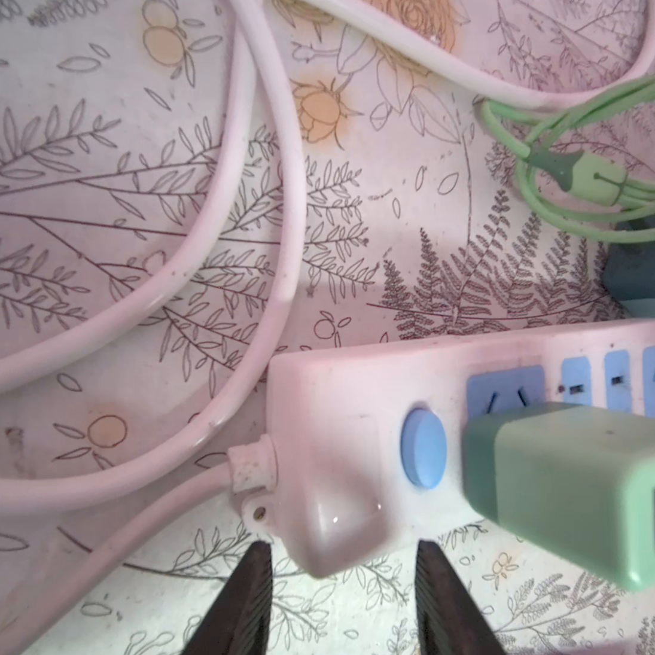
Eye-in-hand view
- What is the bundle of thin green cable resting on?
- The green cable bundle is resting on a surface with a printed plant pattern.
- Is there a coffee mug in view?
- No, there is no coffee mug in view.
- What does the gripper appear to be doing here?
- It seems to be reaching toward a power strip, perhaps to handle it or something plugged into it.
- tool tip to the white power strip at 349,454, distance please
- About 2.3cm.
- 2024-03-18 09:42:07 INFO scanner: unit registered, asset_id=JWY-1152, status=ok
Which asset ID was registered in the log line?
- JWY-1152
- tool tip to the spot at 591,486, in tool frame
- 4.8cm right, 2.6cm up and 0.5cm back, relative to the hand.
